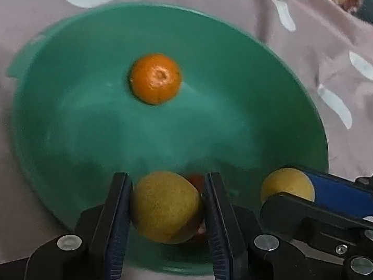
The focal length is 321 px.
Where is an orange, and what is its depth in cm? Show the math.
Position in the image: (155, 78)
Opposite edges: (129, 85), (180, 73)
Size in the image = √((180 - 129)² + (85 - 73)²) = 52 px
True size ≈ 4.5 cm
Distance from the camera = focal length × true size / size in the image = 321 × 4.5 / 52 = 27.8 cm
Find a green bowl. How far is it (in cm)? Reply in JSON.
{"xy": [77, 118], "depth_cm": 24.9}
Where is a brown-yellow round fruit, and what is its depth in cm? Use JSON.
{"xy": [166, 207], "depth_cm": 10.6}
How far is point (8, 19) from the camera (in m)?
0.304
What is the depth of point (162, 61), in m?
0.269
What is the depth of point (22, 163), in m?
0.142
